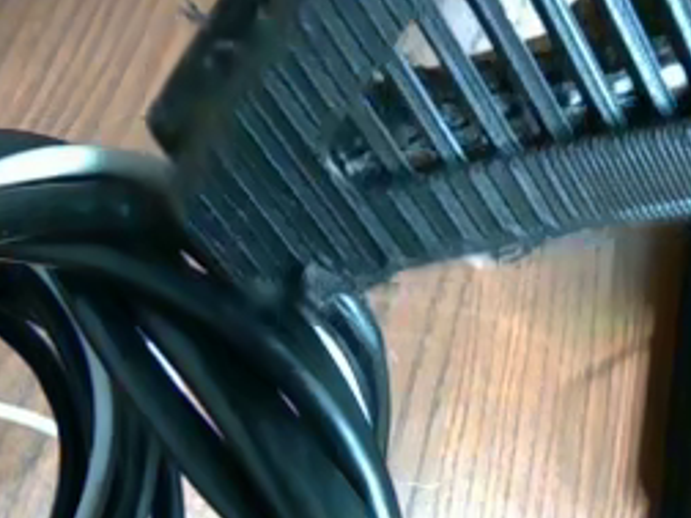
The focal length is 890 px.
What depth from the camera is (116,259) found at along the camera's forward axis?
8.6 cm

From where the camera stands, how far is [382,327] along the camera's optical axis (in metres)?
0.296

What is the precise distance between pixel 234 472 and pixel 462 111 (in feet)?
0.131

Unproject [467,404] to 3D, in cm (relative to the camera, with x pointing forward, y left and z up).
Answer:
(30.5, -4.3, -5.1)

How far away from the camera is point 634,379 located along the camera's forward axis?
357 millimetres

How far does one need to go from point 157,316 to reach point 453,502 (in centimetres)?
22.3

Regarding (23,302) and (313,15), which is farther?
(23,302)

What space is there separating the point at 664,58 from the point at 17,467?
194mm

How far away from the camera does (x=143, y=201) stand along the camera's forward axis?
0.087m

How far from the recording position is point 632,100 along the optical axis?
78 mm

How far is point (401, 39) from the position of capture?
0.247ft

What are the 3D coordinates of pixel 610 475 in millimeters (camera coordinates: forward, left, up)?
(332, -102, -84)

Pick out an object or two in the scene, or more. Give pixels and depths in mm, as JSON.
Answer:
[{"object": "coils", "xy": [124, 437], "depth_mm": 126}]

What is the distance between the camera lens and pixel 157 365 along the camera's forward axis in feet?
0.290

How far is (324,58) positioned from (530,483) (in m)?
0.262

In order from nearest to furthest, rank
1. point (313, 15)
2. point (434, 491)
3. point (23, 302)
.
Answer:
1. point (313, 15)
2. point (23, 302)
3. point (434, 491)

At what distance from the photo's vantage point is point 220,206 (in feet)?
0.264
